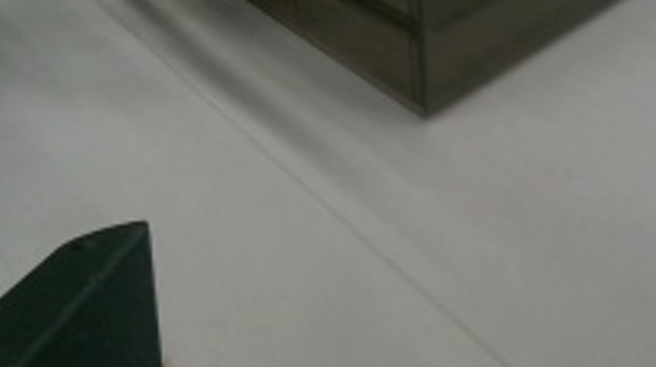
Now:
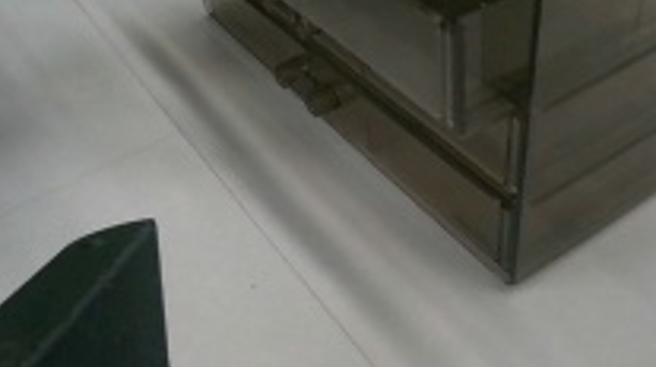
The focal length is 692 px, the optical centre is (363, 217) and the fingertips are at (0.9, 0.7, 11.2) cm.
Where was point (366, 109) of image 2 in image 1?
out of view
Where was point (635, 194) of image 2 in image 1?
[536, 41]
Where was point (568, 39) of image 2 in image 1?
out of view
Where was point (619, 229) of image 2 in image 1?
[524, 73]
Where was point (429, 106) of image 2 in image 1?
out of view
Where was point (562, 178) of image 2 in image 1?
[460, 7]
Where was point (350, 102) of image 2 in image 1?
out of view
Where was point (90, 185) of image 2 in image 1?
[58, 110]
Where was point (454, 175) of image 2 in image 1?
[368, 22]
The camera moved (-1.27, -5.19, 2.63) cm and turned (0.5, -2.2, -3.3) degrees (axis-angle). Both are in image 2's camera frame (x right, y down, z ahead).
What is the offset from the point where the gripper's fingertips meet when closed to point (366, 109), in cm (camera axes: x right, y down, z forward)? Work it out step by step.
In image 1: out of view, so can't triangulate
Depth ≈ 24.7 cm
Right of the camera = (x − centre x) × depth ÷ focal length = (366 − 363) × 24.7 ÷ 692 = 0.1 cm
Down from the camera = (y − centre y) × depth ÷ focal length = (109 − 217) × 24.7 ÷ 692 = -3.9 cm
From the fingertips = (right, down, depth) − fingertips = (0.1, -3.9, 24.7) − (0.9, 0.7, 11.2) = (-0.8, -4.6, 13.5) cm
Between the fingers? no
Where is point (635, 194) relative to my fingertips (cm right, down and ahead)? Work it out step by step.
In image 1: (536, 41)
Lens distortion: small
With the camera's turn undone = (536, 41) rotated by (-0.5, 2.2, 3.3) degrees = (574, 57)
Parallax in y = 57 − 194 = -137 px
Pixels from centre = 57 − 217 = -160 px
Depth = (focal length × move down − pixels from centre × move ahead) ÷ parallax = (692 × (-5.19) − (-160) × 2.63) ÷ (-137) = (-3591.48 − (-420.8)) ÷ (-137) = -3170.68 ÷ (-137) = 23.1 cm
Right of the camera = (x − centre x) × depth ÷ focal length = (635 − 363) × 23.1 ÷ 692 = 9.1 cm
Down from the camera = (y − centre y) × depth ÷ focal length = (194 − 217) × 23.1 ÷ 692 = -0.8 cm
From the fingertips = (right, down, depth) − fingertips = (9.1, -0.8, 23.1) − (0.9, 0.7, 11.2) = (8.2, -1.5, 11.9) cm
Between the fingers? no
